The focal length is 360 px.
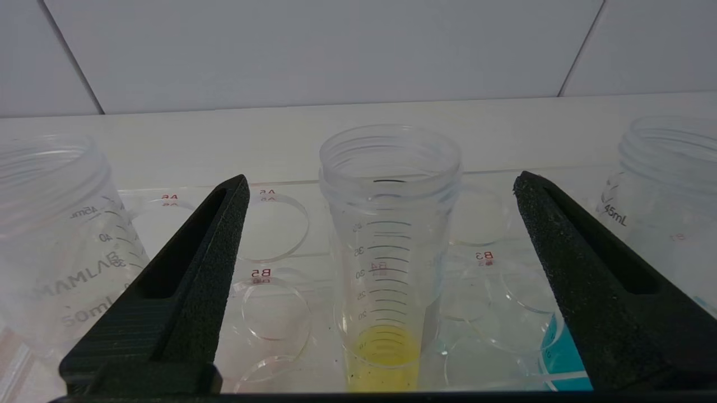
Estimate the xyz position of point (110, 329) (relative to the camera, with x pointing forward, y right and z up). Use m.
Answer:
(0.066, -0.045, -0.024)

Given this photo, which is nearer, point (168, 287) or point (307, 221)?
point (168, 287)

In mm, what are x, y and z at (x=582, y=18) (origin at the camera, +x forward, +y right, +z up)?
(259, 165, 131)

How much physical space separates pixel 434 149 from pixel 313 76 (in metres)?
0.109

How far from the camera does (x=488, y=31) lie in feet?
0.864

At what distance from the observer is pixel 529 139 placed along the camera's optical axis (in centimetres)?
26.8

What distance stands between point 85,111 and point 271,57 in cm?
16.2

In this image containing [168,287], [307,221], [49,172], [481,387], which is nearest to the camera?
[168,287]

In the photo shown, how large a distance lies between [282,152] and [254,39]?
3.34 inches

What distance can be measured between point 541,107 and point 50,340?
0.353 meters

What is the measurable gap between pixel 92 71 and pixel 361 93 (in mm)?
204

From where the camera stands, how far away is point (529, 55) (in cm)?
27.8

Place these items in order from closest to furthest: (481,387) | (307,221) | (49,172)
(481,387) < (307,221) < (49,172)

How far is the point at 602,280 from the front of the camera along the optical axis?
79mm

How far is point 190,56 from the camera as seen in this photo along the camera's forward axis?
265 millimetres

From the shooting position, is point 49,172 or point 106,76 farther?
point 106,76

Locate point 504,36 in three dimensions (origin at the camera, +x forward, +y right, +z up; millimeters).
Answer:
(267, 112, 121)

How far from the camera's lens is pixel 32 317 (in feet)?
0.564

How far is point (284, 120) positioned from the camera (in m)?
0.277

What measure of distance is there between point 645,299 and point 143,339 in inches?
3.84

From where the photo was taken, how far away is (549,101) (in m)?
0.304

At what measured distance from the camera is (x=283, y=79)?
0.282 meters

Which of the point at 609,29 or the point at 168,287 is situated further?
the point at 609,29
